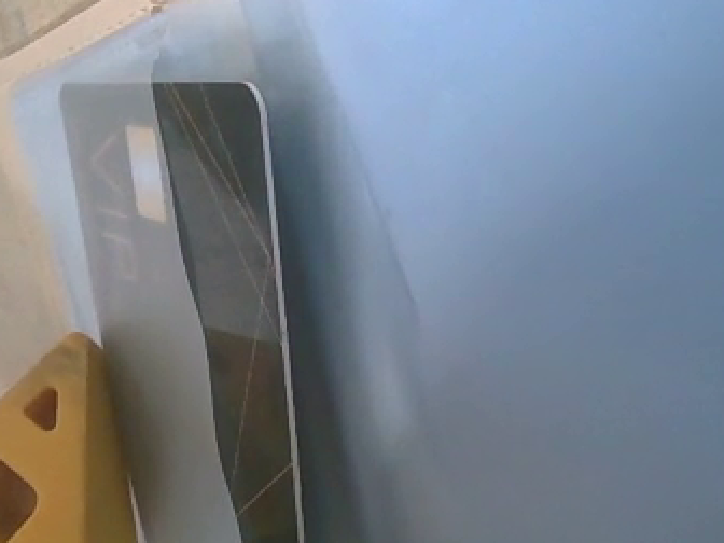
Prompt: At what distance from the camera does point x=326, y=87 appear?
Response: 90 mm

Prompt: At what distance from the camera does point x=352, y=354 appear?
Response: 99 mm

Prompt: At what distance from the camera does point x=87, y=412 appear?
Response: 114 mm

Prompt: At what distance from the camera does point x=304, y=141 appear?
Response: 93 mm

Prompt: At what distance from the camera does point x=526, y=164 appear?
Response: 77 mm

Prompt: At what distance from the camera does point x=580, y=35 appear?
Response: 70 mm

